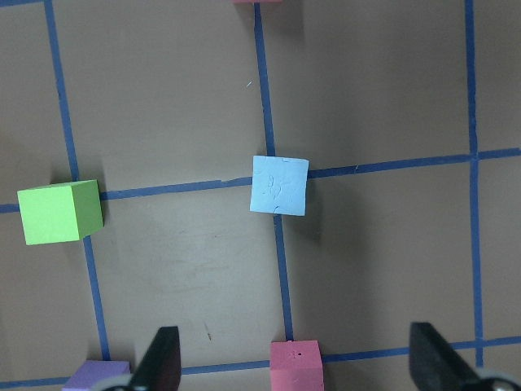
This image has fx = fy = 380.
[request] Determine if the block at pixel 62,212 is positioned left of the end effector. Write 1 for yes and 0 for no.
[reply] 1
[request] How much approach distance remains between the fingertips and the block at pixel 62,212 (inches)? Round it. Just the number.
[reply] 10
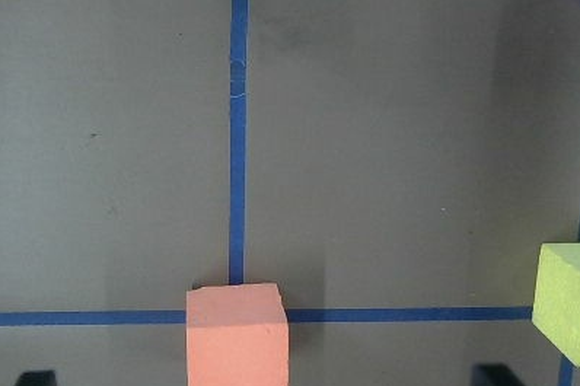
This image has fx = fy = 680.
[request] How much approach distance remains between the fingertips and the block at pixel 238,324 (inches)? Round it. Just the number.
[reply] 9
